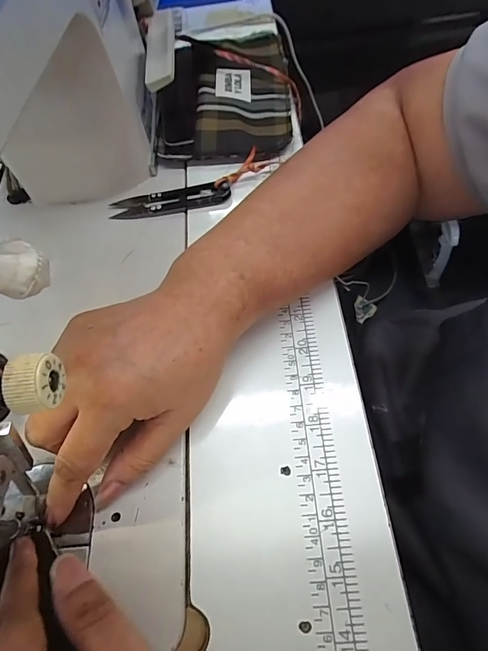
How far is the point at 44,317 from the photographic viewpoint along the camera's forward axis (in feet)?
0.984

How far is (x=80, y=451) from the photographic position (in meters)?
0.197

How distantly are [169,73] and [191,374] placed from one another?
24.6 cm

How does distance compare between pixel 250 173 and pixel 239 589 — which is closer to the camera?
pixel 239 589

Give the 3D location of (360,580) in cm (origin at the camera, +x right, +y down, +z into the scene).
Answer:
(5.7, 12.5, 19.9)

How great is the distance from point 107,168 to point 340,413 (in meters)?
0.268

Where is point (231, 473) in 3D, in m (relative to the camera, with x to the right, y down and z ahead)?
(-0.007, 0.084, 0.229)

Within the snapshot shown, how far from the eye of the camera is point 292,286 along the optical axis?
25.0cm

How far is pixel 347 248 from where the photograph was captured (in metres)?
0.263

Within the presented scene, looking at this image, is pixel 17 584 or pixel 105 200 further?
pixel 105 200

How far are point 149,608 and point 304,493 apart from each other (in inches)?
3.82

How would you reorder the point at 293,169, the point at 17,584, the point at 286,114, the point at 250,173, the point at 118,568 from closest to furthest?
the point at 17,584 → the point at 118,568 → the point at 293,169 → the point at 250,173 → the point at 286,114

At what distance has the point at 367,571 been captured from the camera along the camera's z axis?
0.200m

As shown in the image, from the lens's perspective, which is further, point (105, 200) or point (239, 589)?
point (105, 200)

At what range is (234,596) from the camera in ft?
0.660

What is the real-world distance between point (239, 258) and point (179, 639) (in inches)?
7.83

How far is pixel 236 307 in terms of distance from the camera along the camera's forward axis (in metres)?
0.230

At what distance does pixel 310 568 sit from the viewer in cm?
20.3

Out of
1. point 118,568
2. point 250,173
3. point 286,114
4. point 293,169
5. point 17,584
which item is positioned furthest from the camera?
point 286,114

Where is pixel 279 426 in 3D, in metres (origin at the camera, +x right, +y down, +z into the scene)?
(0.021, 0.060, 0.239)

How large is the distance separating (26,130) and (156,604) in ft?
1.043

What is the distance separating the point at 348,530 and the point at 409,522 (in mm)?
111

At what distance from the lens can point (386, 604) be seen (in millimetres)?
193
